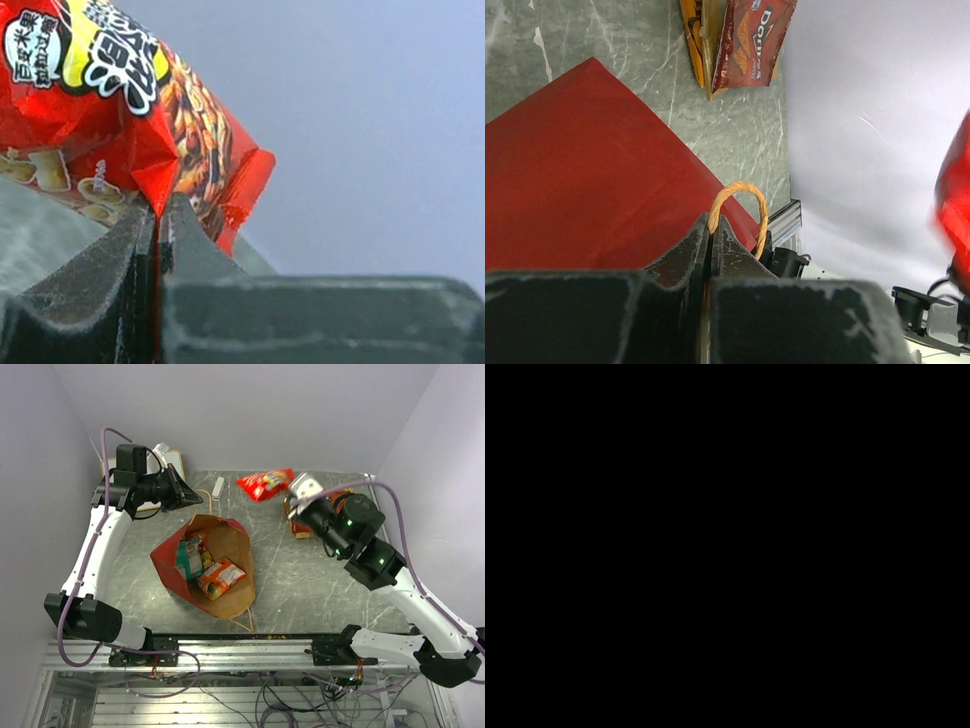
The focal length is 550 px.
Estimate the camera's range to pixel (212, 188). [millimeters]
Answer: 167 mm.
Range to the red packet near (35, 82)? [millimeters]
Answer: 120 mm.
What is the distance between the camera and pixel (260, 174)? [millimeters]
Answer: 198 mm.
